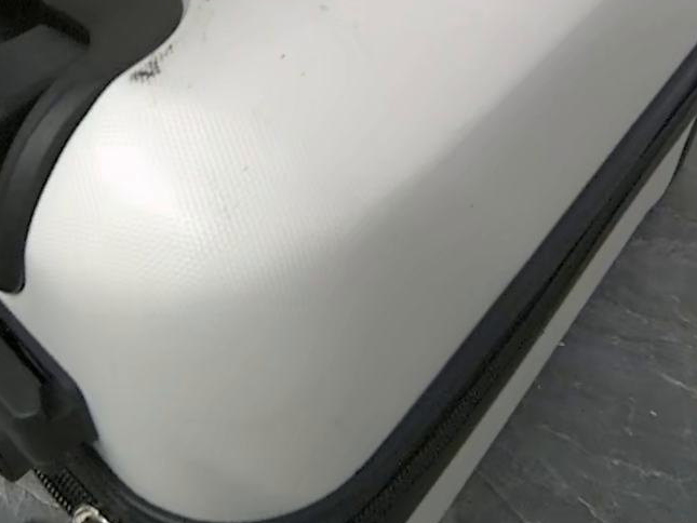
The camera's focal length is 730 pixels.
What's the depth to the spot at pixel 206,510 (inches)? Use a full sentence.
In this image, the depth of the spot at pixel 206,510 is roughly 6.4in.
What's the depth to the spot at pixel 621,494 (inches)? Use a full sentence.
In this image, the depth of the spot at pixel 621,494 is roughly 13.3in.
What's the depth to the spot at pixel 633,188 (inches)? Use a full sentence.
In this image, the depth of the spot at pixel 633,188 is roughly 11.1in.
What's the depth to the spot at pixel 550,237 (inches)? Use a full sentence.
In this image, the depth of the spot at pixel 550,237 is roughly 8.8in.
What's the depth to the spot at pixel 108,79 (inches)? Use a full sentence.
In this image, the depth of the spot at pixel 108,79 is roughly 5.4in.
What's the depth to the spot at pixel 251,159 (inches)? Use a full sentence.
In this image, the depth of the spot at pixel 251,159 is roughly 5.0in.
